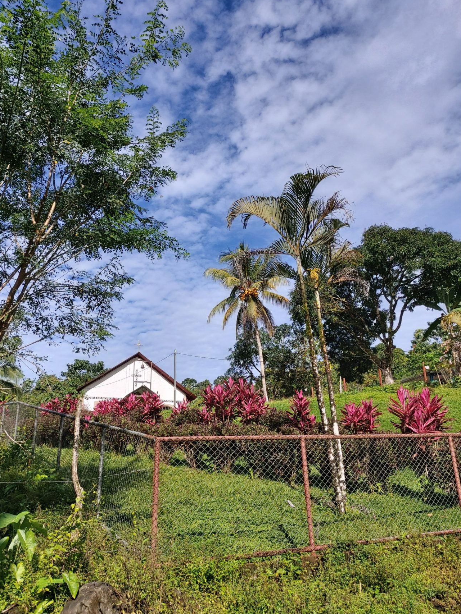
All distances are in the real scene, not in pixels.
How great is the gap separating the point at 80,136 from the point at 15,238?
1.96 metres

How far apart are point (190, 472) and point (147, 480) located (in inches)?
144

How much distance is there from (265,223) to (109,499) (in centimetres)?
602

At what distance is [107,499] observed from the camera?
5.90m

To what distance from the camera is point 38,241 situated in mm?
5771

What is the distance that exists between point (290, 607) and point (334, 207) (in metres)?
6.79

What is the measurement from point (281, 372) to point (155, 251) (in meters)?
23.4

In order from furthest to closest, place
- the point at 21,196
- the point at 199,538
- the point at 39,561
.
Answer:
the point at 21,196, the point at 199,538, the point at 39,561

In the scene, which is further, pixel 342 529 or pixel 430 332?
pixel 430 332

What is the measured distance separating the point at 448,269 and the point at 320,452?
19930 millimetres

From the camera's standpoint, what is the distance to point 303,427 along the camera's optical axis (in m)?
8.56

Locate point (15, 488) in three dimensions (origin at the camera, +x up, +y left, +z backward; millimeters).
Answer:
(-3178, 3762, -6670)

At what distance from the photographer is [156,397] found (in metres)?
12.7

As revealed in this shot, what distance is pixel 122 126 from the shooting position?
634cm

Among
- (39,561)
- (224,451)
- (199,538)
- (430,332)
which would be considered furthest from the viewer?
(430,332)

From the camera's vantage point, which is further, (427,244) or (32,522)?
(427,244)

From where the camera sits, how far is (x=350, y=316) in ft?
88.6

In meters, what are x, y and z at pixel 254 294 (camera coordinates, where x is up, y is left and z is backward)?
(0.75, -1.42, -22.34)

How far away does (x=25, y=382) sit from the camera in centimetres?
573

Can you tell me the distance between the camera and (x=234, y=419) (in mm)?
9777

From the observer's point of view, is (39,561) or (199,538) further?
(199,538)

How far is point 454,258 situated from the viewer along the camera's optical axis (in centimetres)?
2282

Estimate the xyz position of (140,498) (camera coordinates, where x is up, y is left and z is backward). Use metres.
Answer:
(-2.60, 1.22, -5.20)
